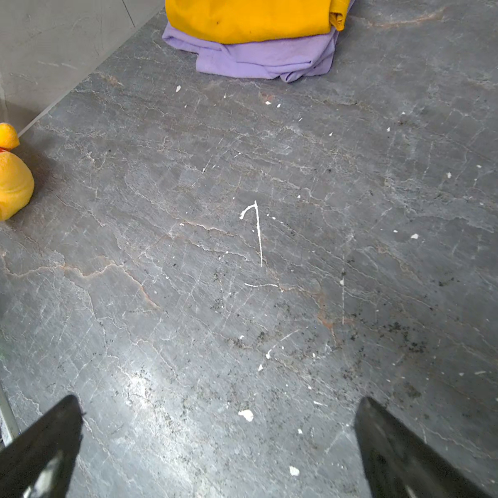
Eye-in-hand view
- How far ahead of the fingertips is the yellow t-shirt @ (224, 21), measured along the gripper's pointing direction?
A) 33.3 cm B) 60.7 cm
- A)
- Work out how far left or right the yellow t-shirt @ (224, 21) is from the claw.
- Left: 0.3 cm.
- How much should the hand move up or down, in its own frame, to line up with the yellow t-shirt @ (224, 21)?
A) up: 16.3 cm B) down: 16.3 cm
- A)
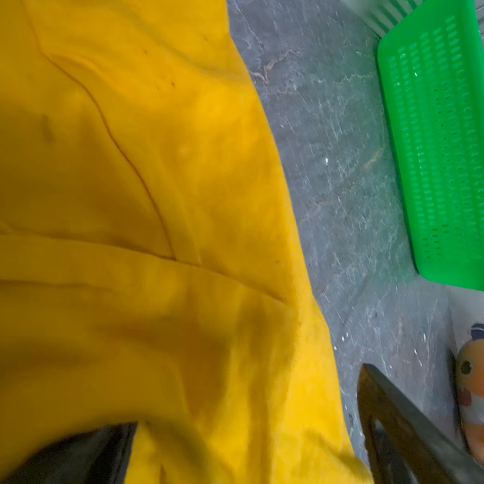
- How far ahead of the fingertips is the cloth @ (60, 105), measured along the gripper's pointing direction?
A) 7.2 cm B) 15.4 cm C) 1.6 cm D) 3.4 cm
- D)
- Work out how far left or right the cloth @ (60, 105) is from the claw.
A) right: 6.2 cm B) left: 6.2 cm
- B)
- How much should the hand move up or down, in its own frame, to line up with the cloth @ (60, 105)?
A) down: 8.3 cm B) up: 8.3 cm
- B)
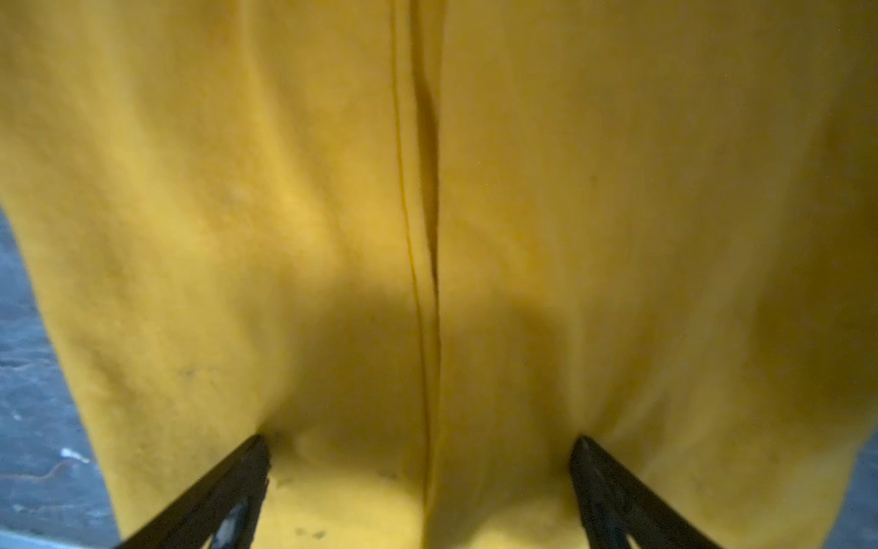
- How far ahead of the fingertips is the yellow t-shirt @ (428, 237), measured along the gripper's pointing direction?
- 1.2 cm.
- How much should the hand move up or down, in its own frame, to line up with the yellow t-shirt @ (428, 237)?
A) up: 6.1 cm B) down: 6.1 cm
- A)
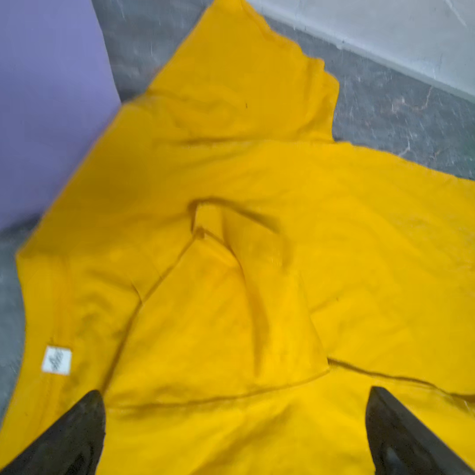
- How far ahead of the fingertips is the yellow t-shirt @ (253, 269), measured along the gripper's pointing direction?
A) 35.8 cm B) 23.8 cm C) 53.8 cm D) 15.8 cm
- D)
